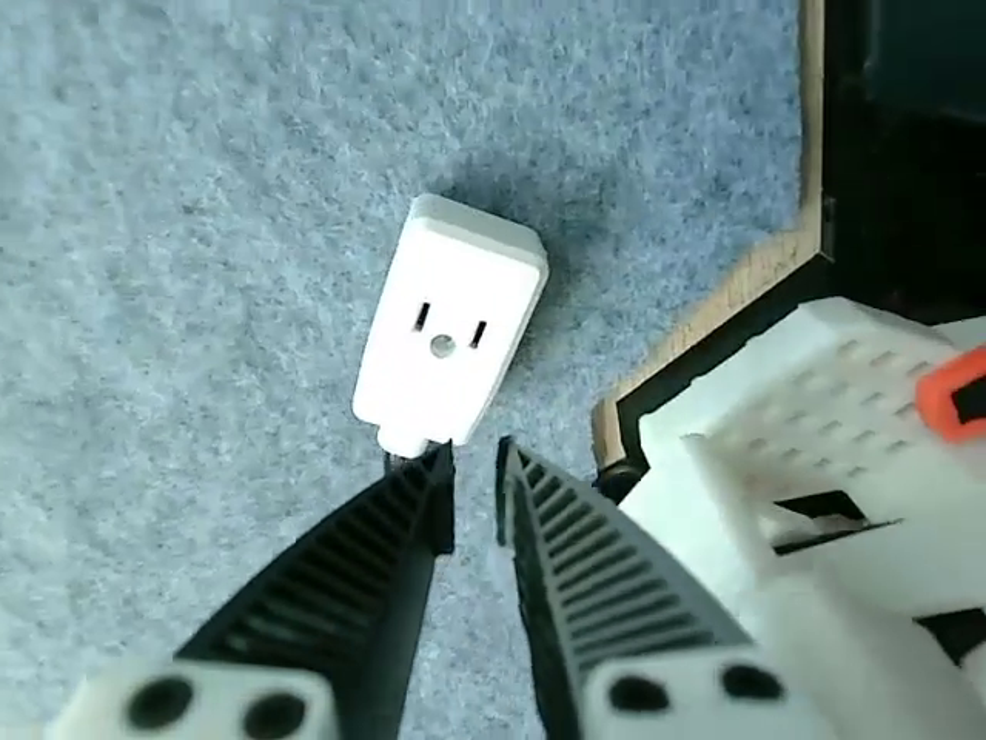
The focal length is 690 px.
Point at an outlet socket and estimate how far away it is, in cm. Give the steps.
Position in the image: (449, 330)
Opposite edges: (377, 311), (512, 359)
Size in the image = sqrt((512 - 377)^2 + (359 - 311)^2) = 143 px
Real size: about 2.9 cm
Distance = focal length * real size / size in the image = 690 * 2.9 / 143 = 14.0 cm
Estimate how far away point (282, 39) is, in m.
0.134
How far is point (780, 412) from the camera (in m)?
0.155
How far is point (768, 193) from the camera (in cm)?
15.0
